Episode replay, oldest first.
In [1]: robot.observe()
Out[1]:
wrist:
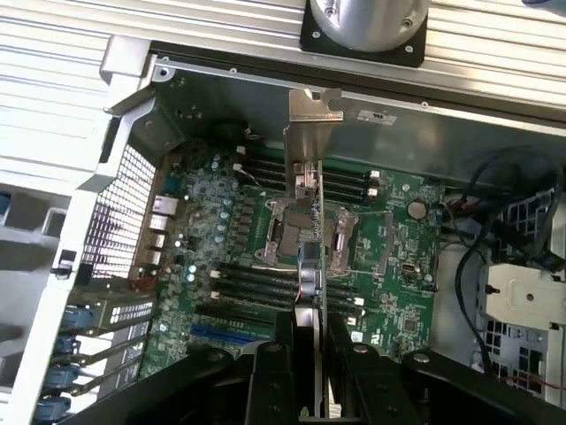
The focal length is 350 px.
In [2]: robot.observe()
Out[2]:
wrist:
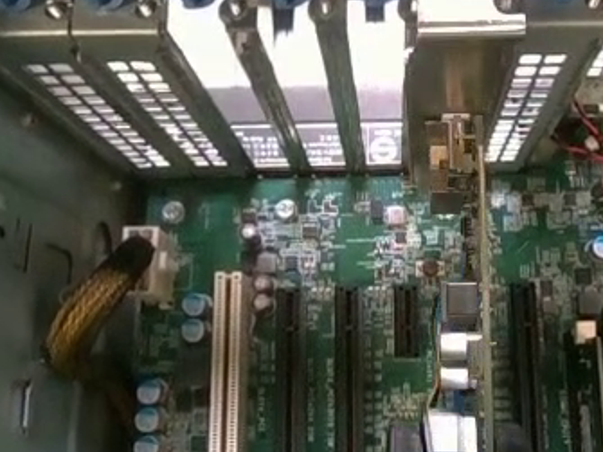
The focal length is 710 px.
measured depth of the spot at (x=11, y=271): 20 centimeters.
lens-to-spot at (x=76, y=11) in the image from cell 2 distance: 17 centimeters.
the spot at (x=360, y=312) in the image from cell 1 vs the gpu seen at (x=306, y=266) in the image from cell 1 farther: The spot at (x=360, y=312) in the image from cell 1.
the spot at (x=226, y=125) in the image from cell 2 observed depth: 22 centimeters.
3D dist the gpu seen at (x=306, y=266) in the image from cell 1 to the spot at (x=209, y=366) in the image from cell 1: 6 centimeters.
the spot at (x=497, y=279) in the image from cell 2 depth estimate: 25 centimeters.
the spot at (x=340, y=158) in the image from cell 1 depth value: 38 centimeters.
